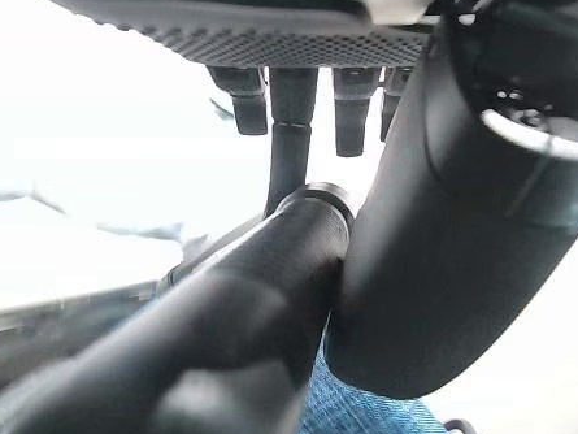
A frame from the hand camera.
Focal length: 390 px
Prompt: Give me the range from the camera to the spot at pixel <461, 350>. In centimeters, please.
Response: It's 7.2 centimeters away.

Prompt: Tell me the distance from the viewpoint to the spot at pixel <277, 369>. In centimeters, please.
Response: That's 7.6 centimeters.

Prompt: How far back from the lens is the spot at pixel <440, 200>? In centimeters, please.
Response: Estimated at 5.8 centimeters.

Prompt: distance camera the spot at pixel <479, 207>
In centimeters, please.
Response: Roughly 5.5 centimeters.

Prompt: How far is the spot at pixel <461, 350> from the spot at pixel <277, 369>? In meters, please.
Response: Roughly 0.035 meters in a straight line.

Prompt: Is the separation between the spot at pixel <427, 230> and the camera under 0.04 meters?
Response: no

